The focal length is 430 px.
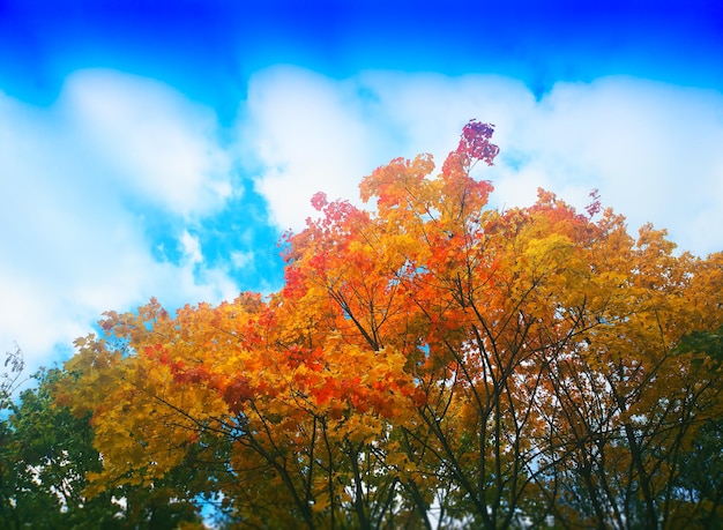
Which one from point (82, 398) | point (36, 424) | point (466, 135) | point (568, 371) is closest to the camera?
point (82, 398)

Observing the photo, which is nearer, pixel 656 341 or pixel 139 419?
pixel 139 419

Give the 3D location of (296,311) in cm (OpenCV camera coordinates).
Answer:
(-140, 99, 923)

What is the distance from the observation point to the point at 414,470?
7.80 meters

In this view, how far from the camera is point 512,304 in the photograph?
28.5 feet

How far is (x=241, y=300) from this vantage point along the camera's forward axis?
10.7 meters

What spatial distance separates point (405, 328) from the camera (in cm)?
952

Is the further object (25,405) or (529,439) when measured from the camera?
(25,405)

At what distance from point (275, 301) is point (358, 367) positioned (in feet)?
10.8

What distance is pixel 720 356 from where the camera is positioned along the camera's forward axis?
6.21m

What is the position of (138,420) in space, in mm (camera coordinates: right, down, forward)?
(-3471, 2422, 6684)

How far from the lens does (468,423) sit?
1112 cm

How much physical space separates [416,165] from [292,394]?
16.2 ft

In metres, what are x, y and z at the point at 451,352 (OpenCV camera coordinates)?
(2.05, 2.01, 9.84)

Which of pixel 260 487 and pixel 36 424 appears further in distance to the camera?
pixel 36 424

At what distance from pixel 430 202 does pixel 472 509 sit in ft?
19.2

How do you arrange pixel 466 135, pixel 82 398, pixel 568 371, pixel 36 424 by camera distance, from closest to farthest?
pixel 82 398, pixel 466 135, pixel 568 371, pixel 36 424

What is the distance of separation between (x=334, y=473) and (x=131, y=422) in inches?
151

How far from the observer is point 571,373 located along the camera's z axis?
10.8 meters

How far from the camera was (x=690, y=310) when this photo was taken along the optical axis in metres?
8.98

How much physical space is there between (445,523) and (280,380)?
3981mm

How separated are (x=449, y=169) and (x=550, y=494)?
678 cm

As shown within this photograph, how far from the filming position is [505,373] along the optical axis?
28.8 feet
